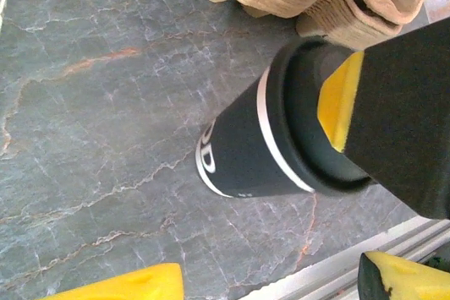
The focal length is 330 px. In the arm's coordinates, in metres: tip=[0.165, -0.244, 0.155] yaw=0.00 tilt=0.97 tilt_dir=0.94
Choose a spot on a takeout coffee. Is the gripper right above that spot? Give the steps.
Takeout coffee: at (240, 155)
Going straight down, the gripper lands at: (115, 257)
Error right in the image: about 0.041 m
Error up in the image: about 0.055 m
Image right, in the arm's axes = (cos(yaw), sin(yaw)) = (cos(0.00), sin(0.00)) = (1.000, 0.000)
Image up, in the arm's axes = (-sin(yaw), cos(yaw)) = (0.000, 1.000)
Move = error right * image right + error up * image up = 0.041 * (1.000, 0.000) + 0.055 * (0.000, 1.000) = (0.041, 0.055) m
Goal = tip + move = (0.165, -0.244) + (0.041, 0.055) = (0.206, -0.189) m
Length of the move = sqrt(0.041^2 + 0.055^2) = 0.069 m
Lined up (within 0.02 m)? 0.069 >= 0.02, so no
